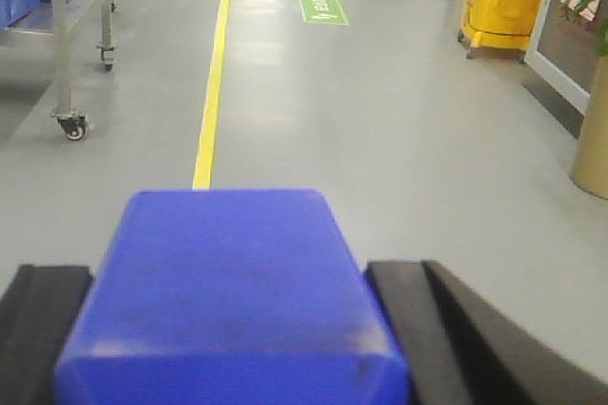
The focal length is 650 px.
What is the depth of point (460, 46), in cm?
340.7
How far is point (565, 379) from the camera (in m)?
0.080
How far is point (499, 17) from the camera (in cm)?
323.5
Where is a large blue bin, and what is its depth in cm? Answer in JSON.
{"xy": [233, 342], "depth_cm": 8.3}
